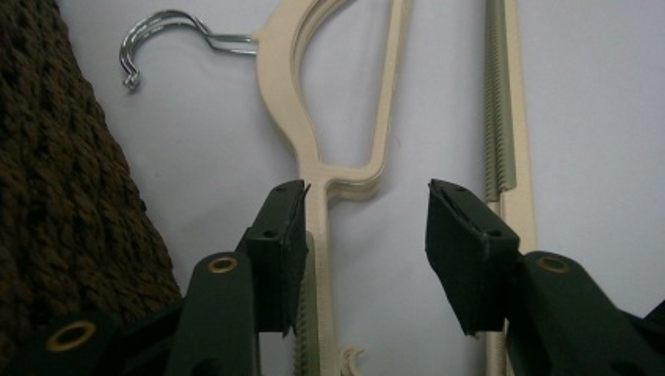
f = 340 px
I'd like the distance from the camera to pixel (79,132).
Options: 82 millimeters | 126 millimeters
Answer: 126 millimeters
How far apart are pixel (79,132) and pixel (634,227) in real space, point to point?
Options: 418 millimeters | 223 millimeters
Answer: 223 millimeters
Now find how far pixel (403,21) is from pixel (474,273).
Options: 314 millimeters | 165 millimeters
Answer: 165 millimeters
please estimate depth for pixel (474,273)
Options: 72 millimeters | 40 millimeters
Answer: 72 millimeters
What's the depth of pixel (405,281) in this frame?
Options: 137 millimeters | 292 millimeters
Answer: 137 millimeters
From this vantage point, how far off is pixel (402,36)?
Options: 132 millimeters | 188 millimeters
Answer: 188 millimeters
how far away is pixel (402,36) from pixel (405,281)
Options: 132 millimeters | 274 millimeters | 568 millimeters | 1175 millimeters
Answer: 132 millimeters
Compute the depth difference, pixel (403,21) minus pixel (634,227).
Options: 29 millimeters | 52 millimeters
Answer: 52 millimeters
